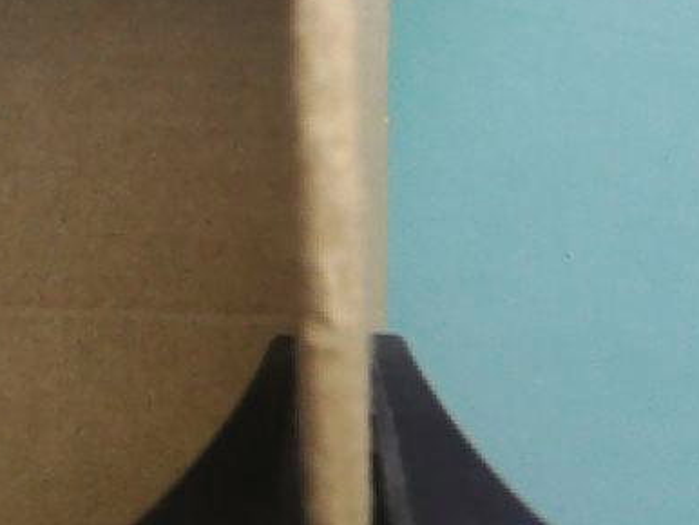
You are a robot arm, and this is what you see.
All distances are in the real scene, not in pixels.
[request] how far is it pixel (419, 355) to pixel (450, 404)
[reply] 1.2 inches.
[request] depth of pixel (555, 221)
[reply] 20.1 inches.
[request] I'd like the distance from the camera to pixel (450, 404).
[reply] 18.9 inches.
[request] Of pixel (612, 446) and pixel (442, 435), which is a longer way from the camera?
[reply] Pixel (612, 446).
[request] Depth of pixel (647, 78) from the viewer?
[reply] 21.0 inches.
